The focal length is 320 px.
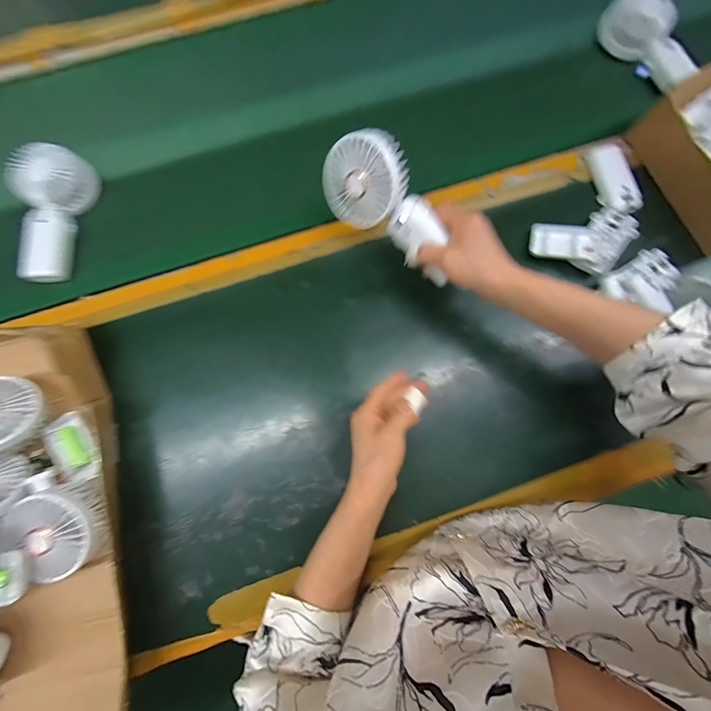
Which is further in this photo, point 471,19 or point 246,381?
point 471,19

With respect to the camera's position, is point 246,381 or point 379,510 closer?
point 379,510

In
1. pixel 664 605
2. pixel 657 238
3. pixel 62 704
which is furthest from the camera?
pixel 657 238

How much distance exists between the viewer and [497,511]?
0.330 m

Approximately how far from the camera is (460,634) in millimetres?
221

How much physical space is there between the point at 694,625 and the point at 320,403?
0.327 meters

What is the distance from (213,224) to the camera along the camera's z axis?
2.064 feet

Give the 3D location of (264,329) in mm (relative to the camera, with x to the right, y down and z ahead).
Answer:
(-114, -33, 403)

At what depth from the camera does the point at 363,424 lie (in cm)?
31.2

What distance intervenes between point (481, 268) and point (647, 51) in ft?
1.826

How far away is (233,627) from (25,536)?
0.224 m

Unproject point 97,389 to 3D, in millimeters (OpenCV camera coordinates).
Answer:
(-302, 40, 375)

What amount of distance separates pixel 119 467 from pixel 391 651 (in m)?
0.338

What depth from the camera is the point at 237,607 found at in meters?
0.350

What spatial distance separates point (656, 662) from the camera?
0.176 metres

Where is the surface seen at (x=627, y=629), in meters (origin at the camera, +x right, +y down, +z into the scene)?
(0.164, 0.165, 0.193)

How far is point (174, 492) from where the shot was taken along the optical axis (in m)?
0.382

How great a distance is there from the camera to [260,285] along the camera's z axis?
40.8 centimetres

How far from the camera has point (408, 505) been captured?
38.8 centimetres

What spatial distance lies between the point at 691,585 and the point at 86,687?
0.554 metres

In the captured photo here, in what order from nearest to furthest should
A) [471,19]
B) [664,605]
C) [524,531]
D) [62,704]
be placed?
1. [664,605]
2. [524,531]
3. [62,704]
4. [471,19]

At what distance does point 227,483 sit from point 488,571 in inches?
11.12

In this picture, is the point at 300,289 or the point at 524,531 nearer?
the point at 524,531
